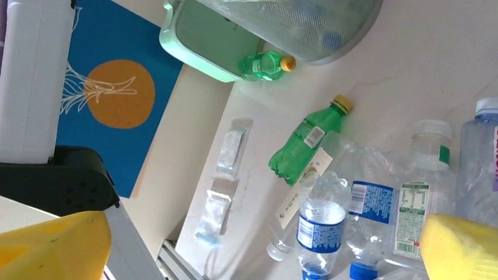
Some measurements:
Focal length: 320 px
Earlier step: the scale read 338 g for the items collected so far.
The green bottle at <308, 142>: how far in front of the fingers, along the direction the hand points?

0.342 m from the fingertips.

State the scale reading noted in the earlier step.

338 g

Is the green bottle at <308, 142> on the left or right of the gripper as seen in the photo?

The green bottle at <308, 142>? right.

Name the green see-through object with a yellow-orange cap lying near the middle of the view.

A plastic bottle

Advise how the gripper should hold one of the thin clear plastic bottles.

Gently, to avoid crushing it

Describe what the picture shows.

A tilted view of a pale surface with several clear and green plastic bottles, a green bin, a mesh container and yellow gripper fingertips at the edges.

